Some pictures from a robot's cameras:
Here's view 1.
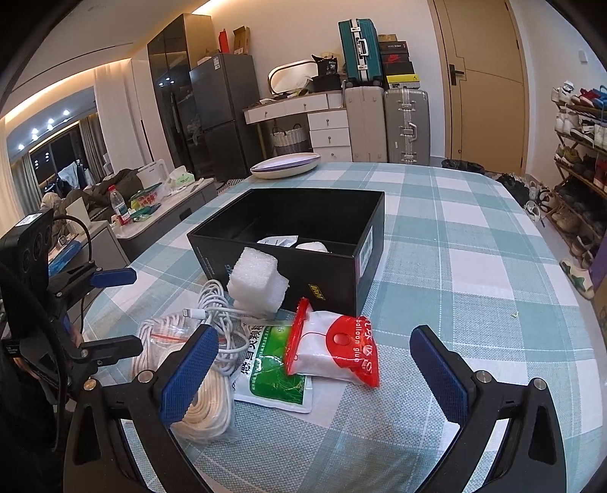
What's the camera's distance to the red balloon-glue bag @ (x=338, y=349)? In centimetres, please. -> Around 14.9 cm.
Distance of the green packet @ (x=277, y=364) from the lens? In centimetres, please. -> Around 15.7 cm.
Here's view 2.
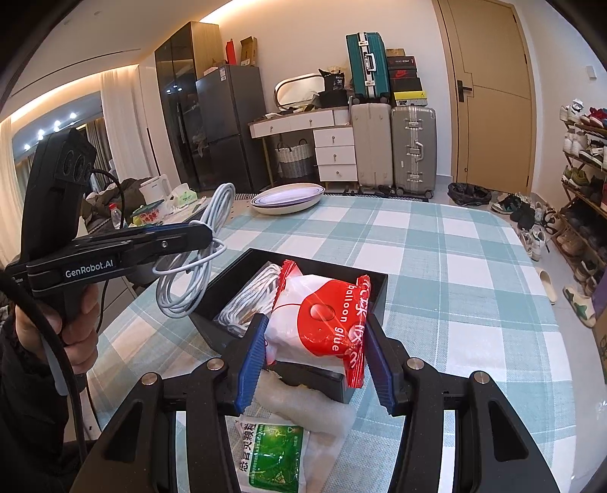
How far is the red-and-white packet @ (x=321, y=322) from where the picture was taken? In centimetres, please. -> Around 10.6 cm.
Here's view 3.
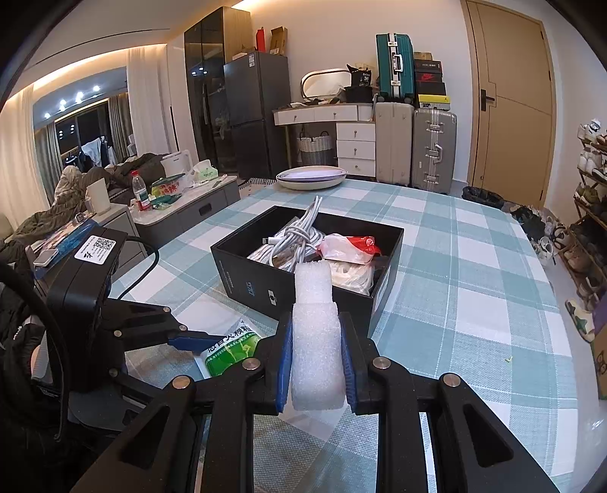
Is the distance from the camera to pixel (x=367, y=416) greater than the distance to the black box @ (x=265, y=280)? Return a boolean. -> False
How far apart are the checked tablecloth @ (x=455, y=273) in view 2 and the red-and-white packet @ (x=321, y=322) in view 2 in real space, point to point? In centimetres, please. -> Around 29.3 cm.
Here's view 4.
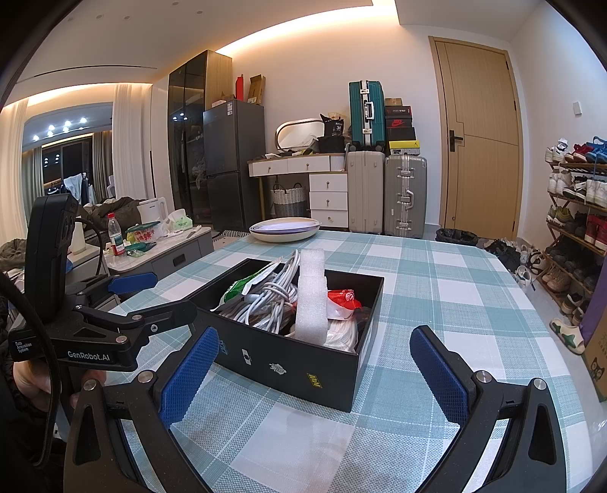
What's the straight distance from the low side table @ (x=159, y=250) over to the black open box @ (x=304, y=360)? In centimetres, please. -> Around 101.9 cm.
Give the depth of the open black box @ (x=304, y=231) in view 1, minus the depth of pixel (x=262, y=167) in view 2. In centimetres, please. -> -196.7 cm.
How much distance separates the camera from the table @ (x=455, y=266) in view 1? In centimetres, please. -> Around 23.0 cm.
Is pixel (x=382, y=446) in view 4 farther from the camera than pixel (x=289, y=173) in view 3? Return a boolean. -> False
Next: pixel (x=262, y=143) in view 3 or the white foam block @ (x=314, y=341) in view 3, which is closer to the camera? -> The white foam block @ (x=314, y=341) in view 3.
